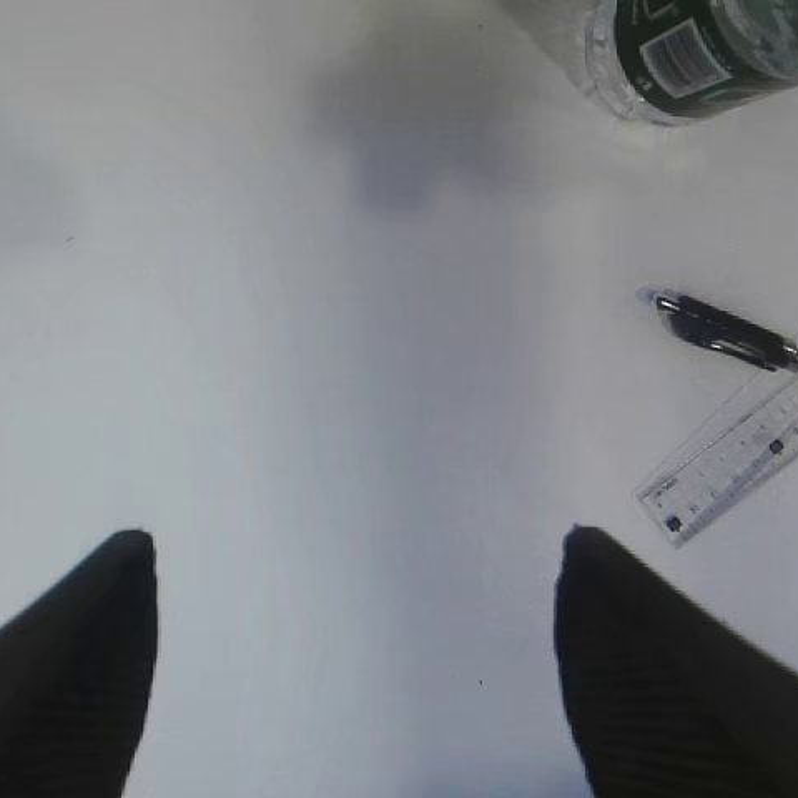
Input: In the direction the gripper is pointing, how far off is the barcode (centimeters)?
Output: 16.6 cm
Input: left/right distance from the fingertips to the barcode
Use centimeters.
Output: Right 9.9 cm
